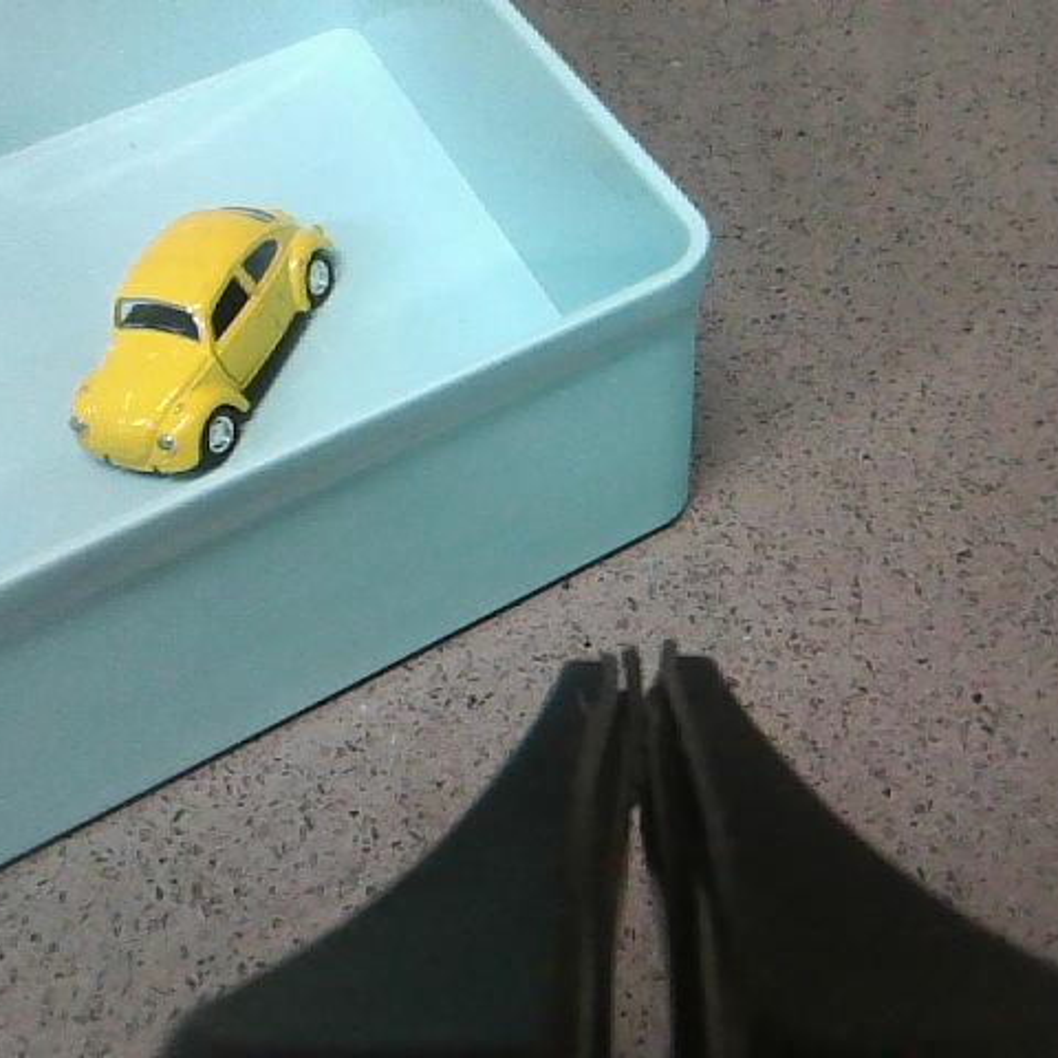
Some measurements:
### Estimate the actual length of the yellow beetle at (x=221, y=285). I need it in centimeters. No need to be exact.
9 centimetres.

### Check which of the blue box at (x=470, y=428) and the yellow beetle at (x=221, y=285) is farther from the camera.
The yellow beetle.

